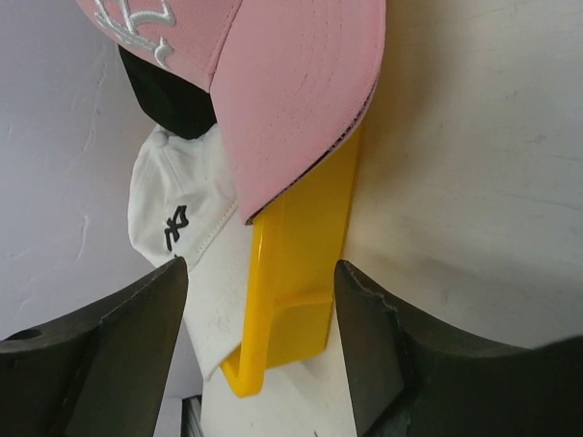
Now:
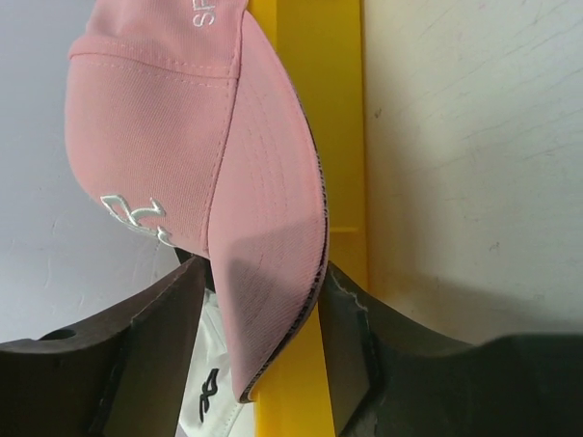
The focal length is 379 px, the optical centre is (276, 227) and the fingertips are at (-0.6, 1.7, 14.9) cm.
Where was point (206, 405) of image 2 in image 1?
[176, 236]
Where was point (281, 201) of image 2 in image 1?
[335, 20]
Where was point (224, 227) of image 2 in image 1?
[246, 47]
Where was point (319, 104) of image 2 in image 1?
out of view
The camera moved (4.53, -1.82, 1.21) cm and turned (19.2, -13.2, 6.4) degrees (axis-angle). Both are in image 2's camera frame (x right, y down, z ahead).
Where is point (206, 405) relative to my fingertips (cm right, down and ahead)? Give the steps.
Match in image 1: (176, 236)
Lens distortion: small
With the camera's turn undone = (176, 236) rotated by (-19.2, 13.2, -6.4) degrees = (271, 374)
Disparity in x = 271 − 206 = 65 px
Pixels from centre = 271 − 276 = -5 px
Depth = (focal length × move right − pixels from centre × move ahead) ÷ disparity = (379 × 4.53 − (-5) × 1.21) ÷ 65 = (1716.87 − (-6.05)) ÷ 65 = 1722.92 ÷ 65 = 26.5 cm
Right of the camera = (x − centre x) × depth ÷ focal length = (206 − 276) × 26.5 ÷ 379 = -4.9 cm
Down from the camera = (y − centre y) × depth ÷ focal length = (405 − 227) × 26.5 ÷ 379 = 12.4 cm
Offset = (right, down, depth) − fingertips = (-4.9, 12.4, 26.5) − (-0.6, 1.7, 14.9) = (-4.3, 10.7, 11.6) cm
Between the fingers? no
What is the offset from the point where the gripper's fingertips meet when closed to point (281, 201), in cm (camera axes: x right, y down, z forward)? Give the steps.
Match in image 1: (335, 20)
Lens distortion: small
With the camera's turn undone = (335, 20) rotated by (-19.2, 13.2, -6.4) degrees = (401, 148)
Disparity in x = 401 − 281 = 120 px
Pixels from centre = 401 − 276 = 125 px
Depth = (focal length × move right − pixels from centre × move ahead) ÷ disparity = (379 × 4.53 − 125 × 1.21) ÷ 120 = (1716.87 − 151.25) ÷ 120 = 1565.62 ÷ 120 = 13.0 cm
Right of the camera = (x − centre x) × depth ÷ focal length = (281 − 276) × 13.0 ÷ 379 = 0.2 cm
Down from the camera = (y − centre y) × depth ÷ focal length = (201 − 227) × 13.0 ÷ 379 = -0.9 cm
Offset = (right, down, depth) − fingertips = (0.2, -0.9, 13.0) − (-0.6, 1.7, 14.9) = (0.8, -2.6, -1.9) cm
Between the fingers? no
